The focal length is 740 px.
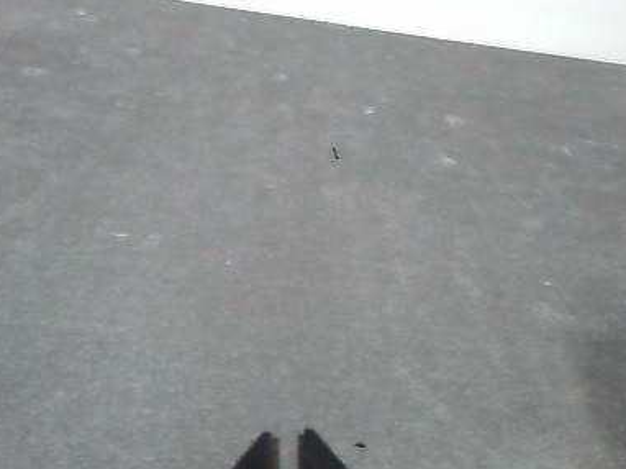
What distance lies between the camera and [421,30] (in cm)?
73.3

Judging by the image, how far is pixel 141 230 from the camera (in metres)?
0.374

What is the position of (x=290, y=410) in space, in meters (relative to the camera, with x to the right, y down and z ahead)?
(-0.009, 0.068, 0.284)

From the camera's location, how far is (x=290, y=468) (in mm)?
260

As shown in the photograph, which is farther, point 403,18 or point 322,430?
point 403,18

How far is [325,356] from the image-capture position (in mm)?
314

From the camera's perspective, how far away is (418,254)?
39.6 centimetres

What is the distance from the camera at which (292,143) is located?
485 mm

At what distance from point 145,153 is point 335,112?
157 mm

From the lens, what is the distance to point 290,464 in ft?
0.859

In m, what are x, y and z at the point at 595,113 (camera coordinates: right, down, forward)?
(0.228, -0.097, 0.619)

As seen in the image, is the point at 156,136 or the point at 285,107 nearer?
the point at 156,136

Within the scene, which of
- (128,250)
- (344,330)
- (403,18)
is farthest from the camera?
(403,18)

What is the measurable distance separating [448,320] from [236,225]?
12.0cm

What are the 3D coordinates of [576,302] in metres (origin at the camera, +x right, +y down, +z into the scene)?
(0.133, 0.035, 0.381)

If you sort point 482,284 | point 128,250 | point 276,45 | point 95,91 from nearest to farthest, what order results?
point 128,250 < point 482,284 < point 95,91 < point 276,45

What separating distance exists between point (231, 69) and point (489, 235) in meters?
0.257

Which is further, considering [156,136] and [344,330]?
[156,136]

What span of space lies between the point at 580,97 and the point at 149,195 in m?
0.411

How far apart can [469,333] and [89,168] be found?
22.7 cm

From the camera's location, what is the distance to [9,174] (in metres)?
0.398

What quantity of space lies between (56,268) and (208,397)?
10.5 centimetres

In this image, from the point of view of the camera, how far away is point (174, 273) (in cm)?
34.7
